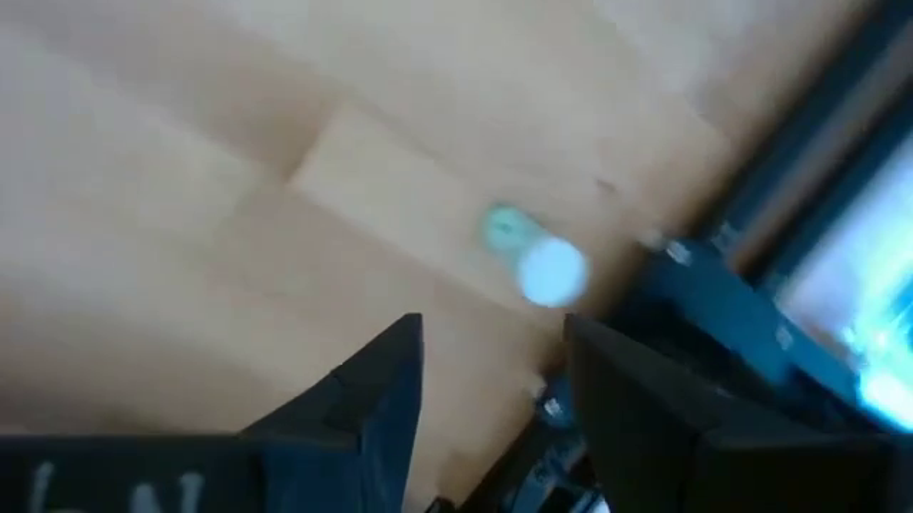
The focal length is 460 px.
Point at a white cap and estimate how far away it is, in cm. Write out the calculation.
Position in the image: (552, 270)
Opposite edges: (527, 298), (576, 249)
Span in the image = √((576 − 527)² + (298 − 249)²) = 69 px
Physical span ≈ 2.7 cm
Depth = focal length × physical span / span in the image = 460 × 2.7 / 69 = 18.0 cm
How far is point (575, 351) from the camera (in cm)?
9.7
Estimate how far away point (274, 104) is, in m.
0.19
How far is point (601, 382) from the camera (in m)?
0.09
